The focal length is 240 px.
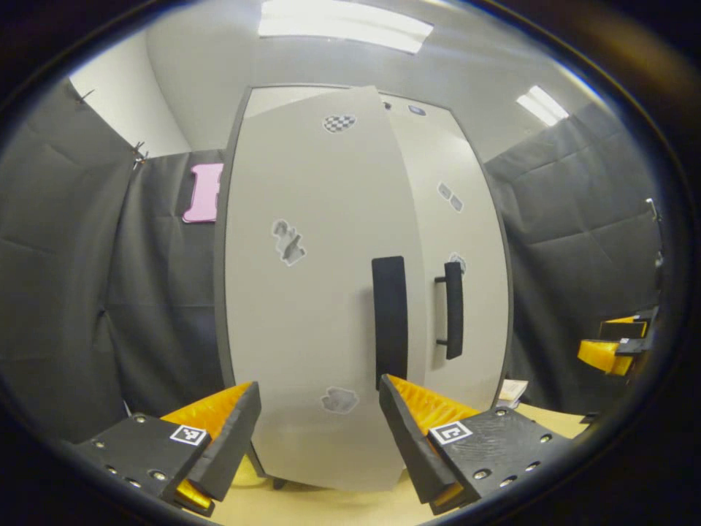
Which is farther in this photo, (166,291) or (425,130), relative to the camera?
(166,291)

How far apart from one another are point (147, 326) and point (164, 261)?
34.4 centimetres

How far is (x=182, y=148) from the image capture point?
2112mm

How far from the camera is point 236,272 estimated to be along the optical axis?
1.034 feet

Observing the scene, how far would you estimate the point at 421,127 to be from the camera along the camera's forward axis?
1.507 ft

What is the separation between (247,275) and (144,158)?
137.1 centimetres

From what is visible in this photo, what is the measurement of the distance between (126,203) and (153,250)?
36.8cm

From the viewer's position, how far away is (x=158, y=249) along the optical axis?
31.03 inches

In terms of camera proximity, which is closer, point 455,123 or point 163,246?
point 455,123

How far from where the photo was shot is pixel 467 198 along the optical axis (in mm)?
430

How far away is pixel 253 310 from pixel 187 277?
0.771 m

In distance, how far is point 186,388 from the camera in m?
0.671

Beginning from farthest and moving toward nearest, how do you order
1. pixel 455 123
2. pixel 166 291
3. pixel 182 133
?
pixel 182 133
pixel 166 291
pixel 455 123

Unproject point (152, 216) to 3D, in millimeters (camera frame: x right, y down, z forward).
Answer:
(-937, -265, 807)

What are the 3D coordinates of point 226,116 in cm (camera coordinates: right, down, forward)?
(-139.2, -202.6, 198.1)

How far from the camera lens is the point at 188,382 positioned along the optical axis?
0.684 m

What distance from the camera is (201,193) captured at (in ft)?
3.091

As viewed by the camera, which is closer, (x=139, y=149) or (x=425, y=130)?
(x=425, y=130)

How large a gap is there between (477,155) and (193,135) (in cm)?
328.3

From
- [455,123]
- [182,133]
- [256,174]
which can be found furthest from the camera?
[182,133]

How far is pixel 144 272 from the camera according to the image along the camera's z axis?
0.718 meters

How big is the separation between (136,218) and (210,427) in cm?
121.6

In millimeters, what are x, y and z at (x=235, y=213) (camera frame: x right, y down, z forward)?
(-183, -92, 335)
